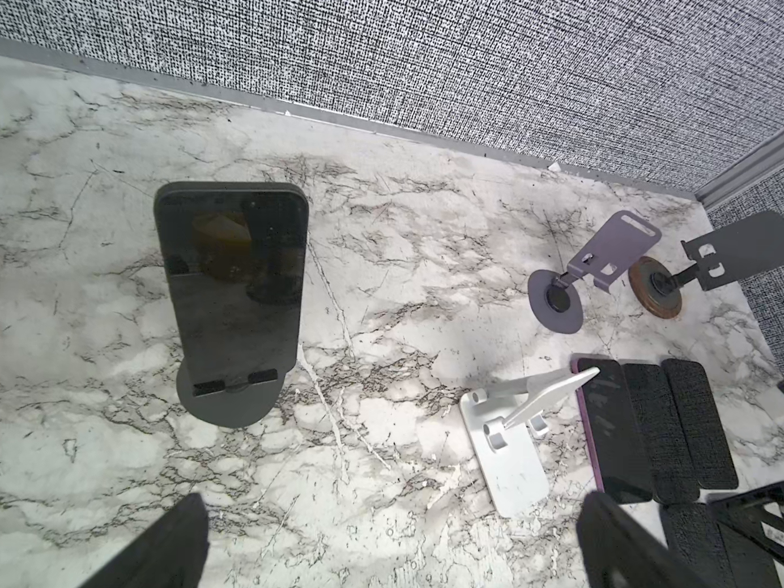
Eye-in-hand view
(1) To line up with the black phone near (230, 228), should the gripper slide right or left? Return JSON.
Solution: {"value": "left"}
(2) If someone dragged the black phone near (230, 228) to the purple-edged phone near (615, 446), would that drag bring the object closer to the camera or farther from it? Return JSON.
Solution: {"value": "farther"}
(3) left or right: which way must the purple-edged phone near (615, 446) be moved to line up with the gripper? Return JSON.
Solution: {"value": "left"}
(4) Which way in the image, up or down, should the robot move the purple-edged phone near (615, 446) to put it at the black phone near (230, 228)? Return JSON.
Solution: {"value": "up"}
